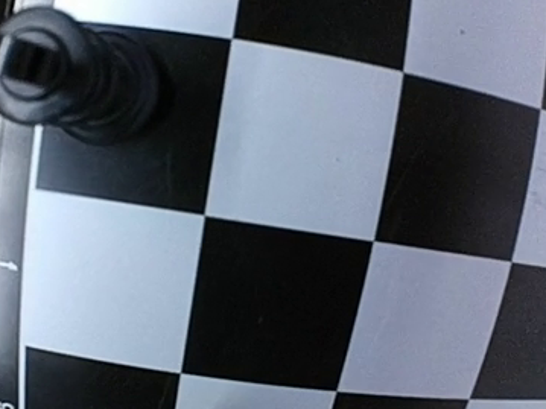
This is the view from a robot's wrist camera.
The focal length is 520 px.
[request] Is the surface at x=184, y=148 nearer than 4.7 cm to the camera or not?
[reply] no
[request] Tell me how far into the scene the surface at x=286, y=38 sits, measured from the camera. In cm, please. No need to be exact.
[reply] 9 cm
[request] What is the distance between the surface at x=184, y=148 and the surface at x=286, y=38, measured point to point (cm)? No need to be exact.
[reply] 3 cm
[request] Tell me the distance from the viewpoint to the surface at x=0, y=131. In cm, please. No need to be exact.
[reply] 8 cm
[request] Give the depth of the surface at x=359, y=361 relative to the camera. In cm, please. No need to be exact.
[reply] 10 cm
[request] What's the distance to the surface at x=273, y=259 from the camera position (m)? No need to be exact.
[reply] 0.09 m
